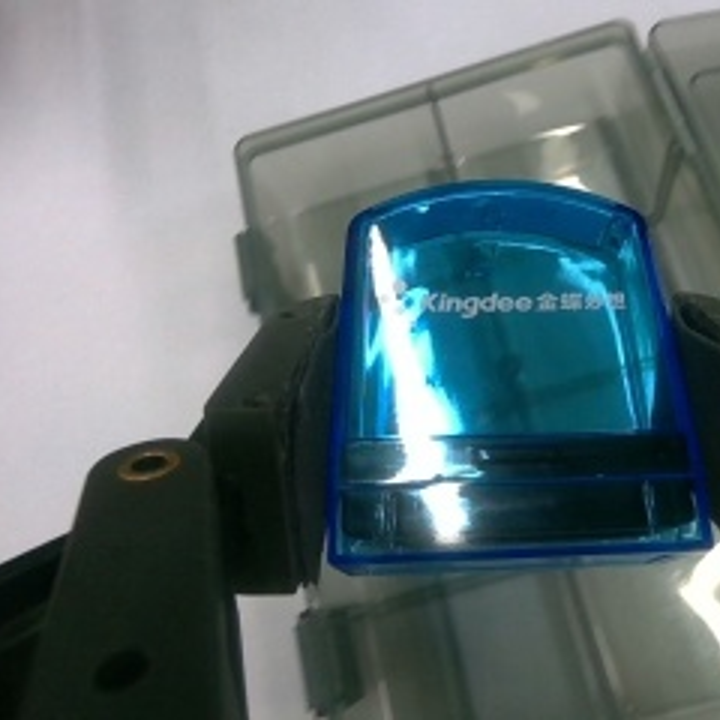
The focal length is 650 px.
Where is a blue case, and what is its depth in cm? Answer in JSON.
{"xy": [517, 457], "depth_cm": 8.2}
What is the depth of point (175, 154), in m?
0.27
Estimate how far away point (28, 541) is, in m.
0.22
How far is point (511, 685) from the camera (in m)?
0.18
